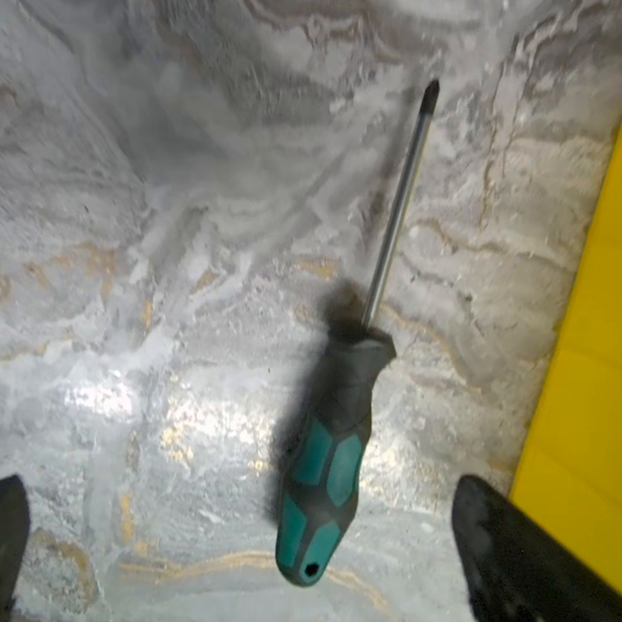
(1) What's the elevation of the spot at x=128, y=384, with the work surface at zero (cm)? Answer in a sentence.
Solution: Its height is 0.0 cm.
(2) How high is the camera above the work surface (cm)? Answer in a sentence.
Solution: The camera is at 18.8 cm.
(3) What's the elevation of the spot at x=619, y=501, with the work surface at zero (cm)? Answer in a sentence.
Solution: Its height is 5.4 cm.
